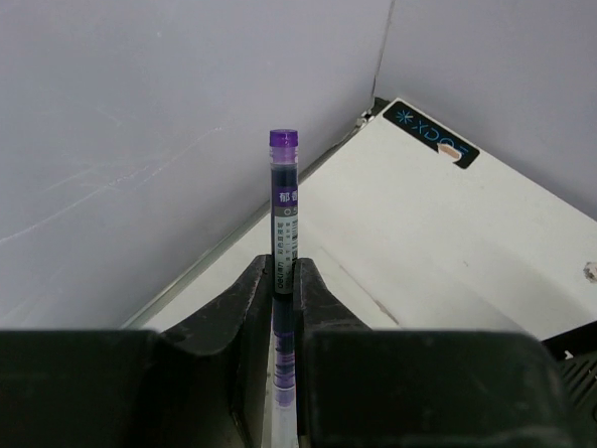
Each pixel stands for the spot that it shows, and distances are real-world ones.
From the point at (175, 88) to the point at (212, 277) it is 6.8 in.
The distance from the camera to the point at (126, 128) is 9.2 in.
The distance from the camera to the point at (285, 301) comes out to 5.4 in.
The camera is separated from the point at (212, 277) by 14.0 in.
